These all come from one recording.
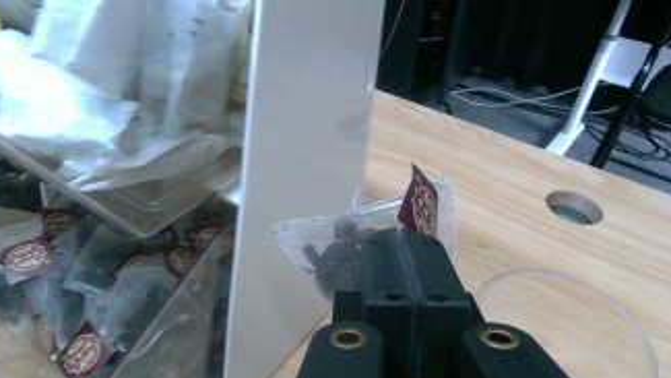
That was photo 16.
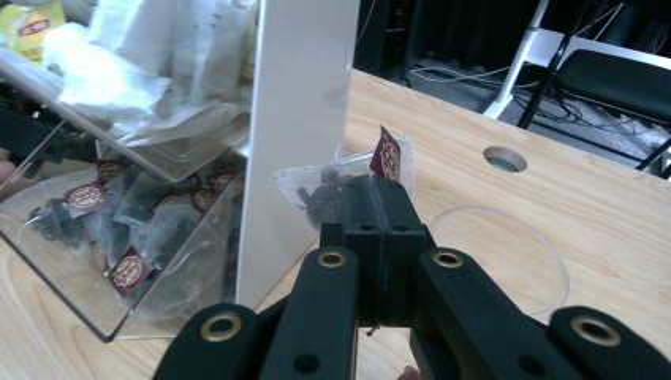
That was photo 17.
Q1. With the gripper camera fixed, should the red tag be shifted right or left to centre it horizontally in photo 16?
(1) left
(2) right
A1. 2

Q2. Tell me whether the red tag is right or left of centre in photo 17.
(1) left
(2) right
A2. 1

